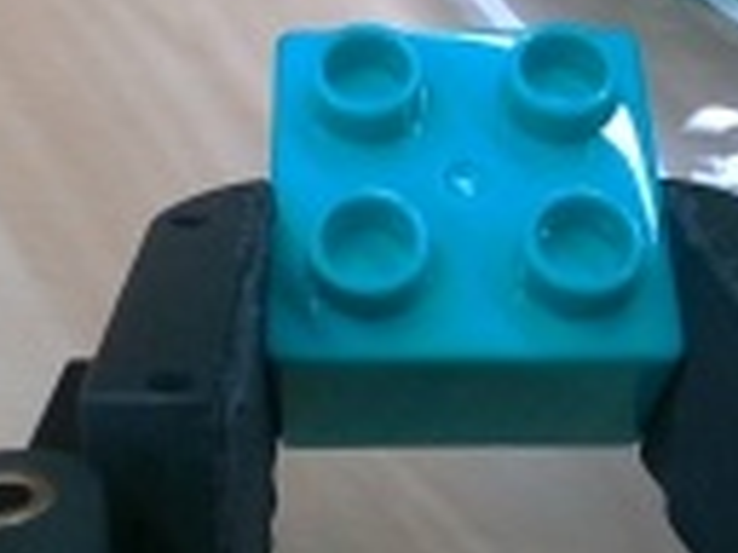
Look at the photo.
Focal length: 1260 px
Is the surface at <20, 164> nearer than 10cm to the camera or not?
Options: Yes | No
No
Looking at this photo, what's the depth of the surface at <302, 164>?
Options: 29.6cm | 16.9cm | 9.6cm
9.6cm
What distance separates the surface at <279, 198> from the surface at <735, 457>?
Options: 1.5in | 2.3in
1.5in
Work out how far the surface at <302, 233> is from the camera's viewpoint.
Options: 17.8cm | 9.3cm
9.3cm
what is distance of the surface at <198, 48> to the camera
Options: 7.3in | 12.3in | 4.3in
7.3in
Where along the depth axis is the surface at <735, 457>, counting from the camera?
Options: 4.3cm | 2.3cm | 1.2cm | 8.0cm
8.0cm
